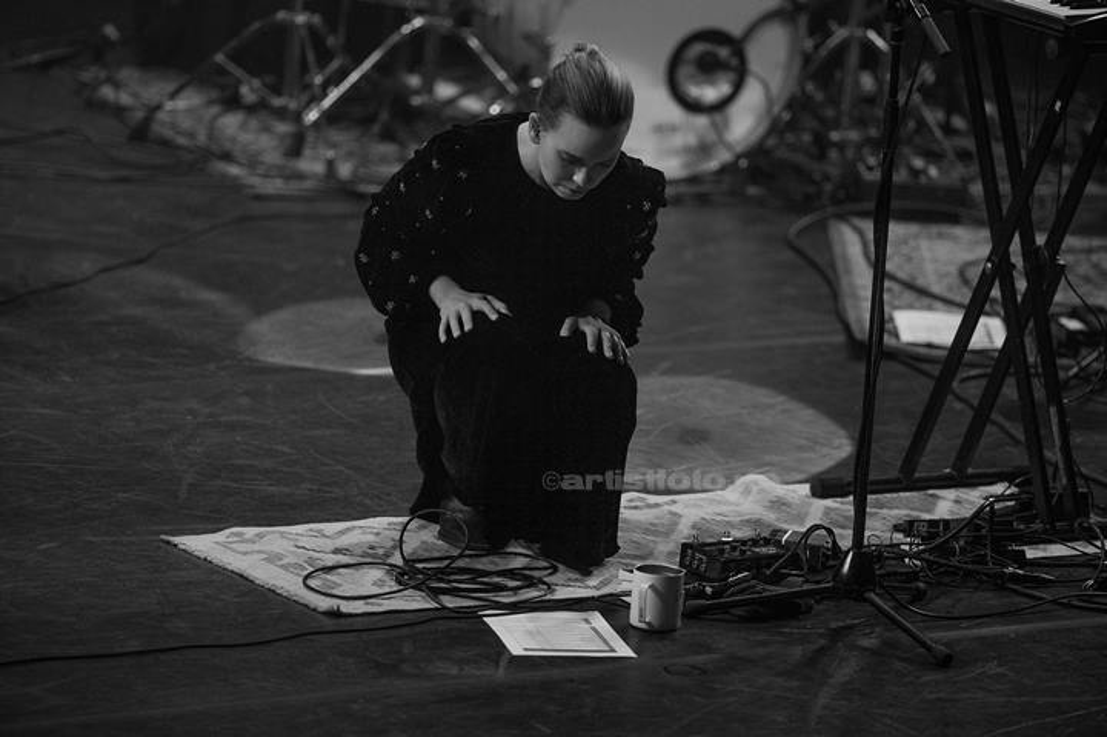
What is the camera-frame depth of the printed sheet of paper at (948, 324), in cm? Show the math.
Edges: (891, 322), (1006, 332)
Real size across the view ~ 22.2 cm
Apparent size = sqrt((1006 - 891)**2 + (332 - 322)**2) = 115 px
Focal length ~ 9180 px
Distance from the camera = focal length * real size / apparent size = 9180 * 22.2 / 115 = 1772.1 cm
